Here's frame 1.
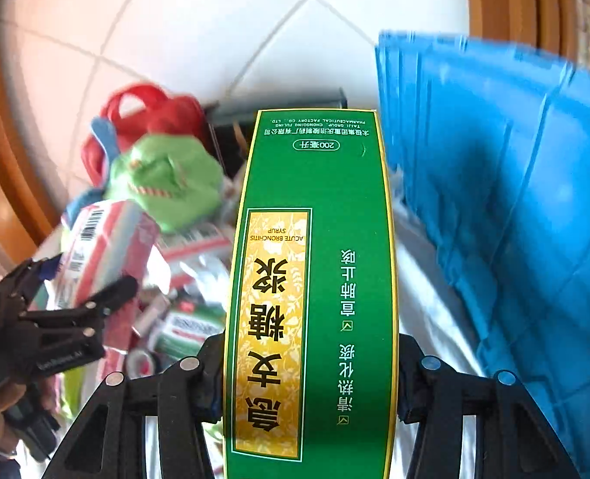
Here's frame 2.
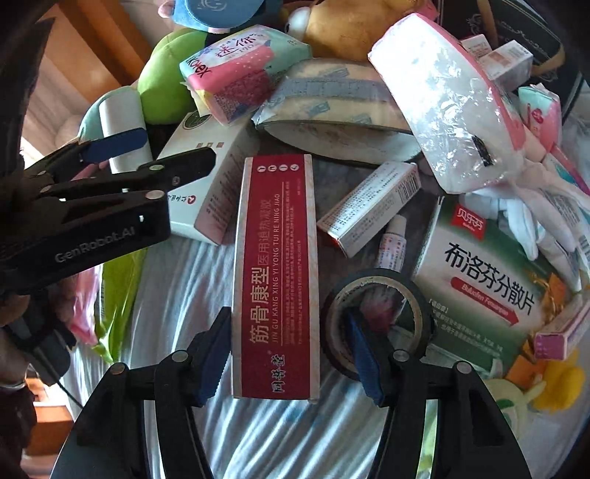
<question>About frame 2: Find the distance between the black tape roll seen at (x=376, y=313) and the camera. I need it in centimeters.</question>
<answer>About 9.8cm</answer>
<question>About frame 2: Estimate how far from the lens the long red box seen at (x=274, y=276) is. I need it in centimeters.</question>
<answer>About 10.1cm</answer>
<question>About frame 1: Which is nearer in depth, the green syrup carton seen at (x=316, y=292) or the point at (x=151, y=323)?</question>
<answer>The green syrup carton seen at (x=316, y=292)</answer>
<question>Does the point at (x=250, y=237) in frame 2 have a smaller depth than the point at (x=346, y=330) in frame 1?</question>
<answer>Nope</answer>
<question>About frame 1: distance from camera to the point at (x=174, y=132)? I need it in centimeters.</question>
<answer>About 42.9cm</answer>
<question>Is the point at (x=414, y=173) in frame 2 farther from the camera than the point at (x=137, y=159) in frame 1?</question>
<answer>Nope</answer>
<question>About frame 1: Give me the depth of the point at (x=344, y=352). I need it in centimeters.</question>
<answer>About 7.3cm</answer>
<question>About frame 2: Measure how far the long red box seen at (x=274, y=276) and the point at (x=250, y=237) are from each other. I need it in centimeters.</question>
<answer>About 2.3cm</answer>
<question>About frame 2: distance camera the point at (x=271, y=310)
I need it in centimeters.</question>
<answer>About 9.6cm</answer>
